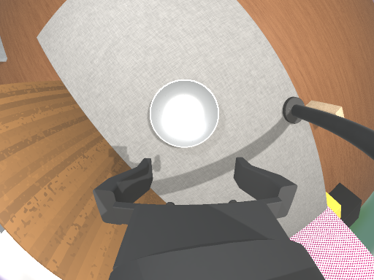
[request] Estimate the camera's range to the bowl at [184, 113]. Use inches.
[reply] About 18.0 in
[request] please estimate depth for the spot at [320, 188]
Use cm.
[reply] About 58.2 cm
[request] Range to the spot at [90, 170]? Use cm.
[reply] About 65.4 cm
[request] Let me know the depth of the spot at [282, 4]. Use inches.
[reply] About 41.2 in
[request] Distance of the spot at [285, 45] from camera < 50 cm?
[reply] No
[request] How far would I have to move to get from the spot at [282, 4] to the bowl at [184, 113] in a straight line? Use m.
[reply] About 1.742 m
